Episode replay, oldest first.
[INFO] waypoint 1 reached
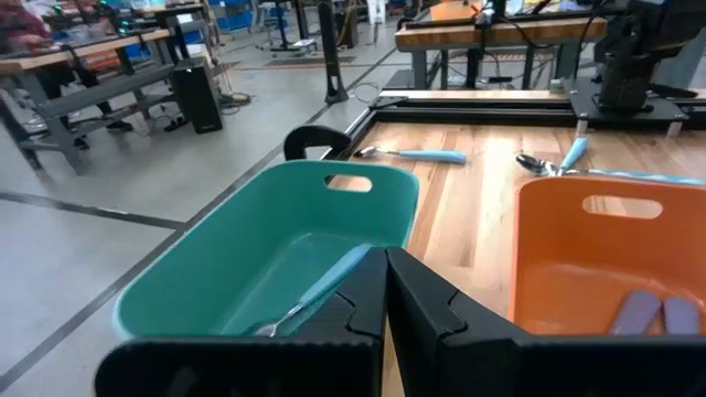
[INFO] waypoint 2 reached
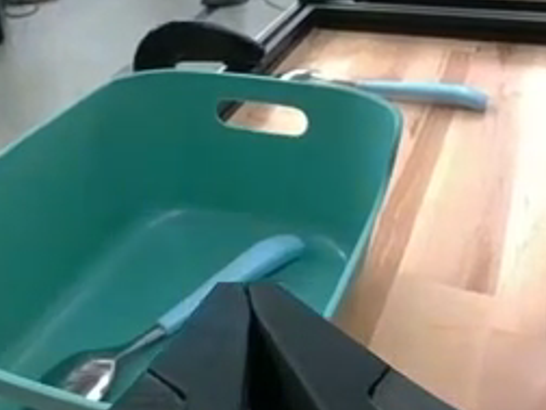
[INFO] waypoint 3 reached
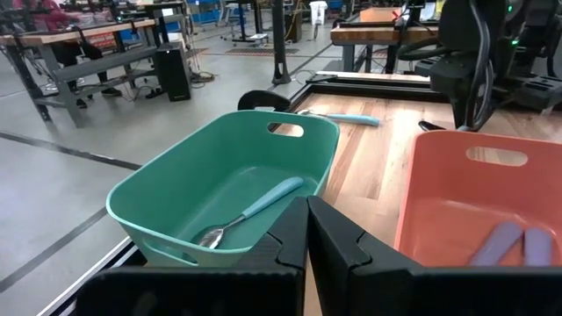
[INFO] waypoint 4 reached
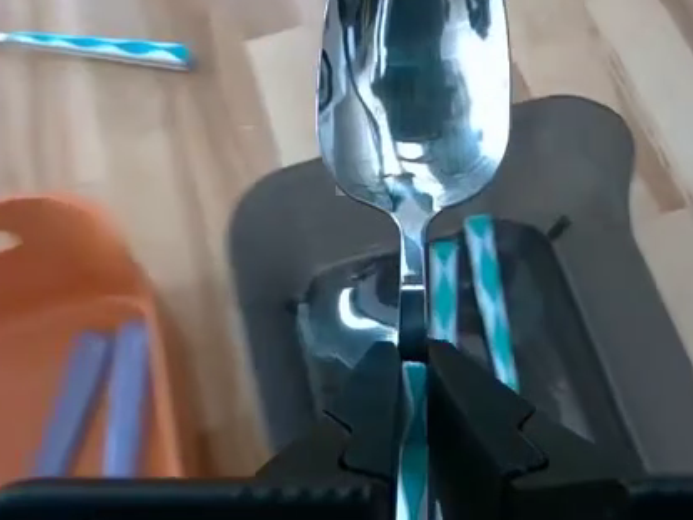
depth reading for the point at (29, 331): 0.8 ft
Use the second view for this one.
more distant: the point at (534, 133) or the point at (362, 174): The point at (534, 133)
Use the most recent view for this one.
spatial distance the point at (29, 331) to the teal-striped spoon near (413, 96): 0.7 ft
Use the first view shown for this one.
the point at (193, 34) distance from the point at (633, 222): 18.5 ft
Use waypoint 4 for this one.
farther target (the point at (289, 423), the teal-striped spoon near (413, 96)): The point at (289, 423)
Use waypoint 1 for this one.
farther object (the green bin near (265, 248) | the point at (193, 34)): The point at (193, 34)
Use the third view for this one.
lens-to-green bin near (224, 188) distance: 1.1 ft
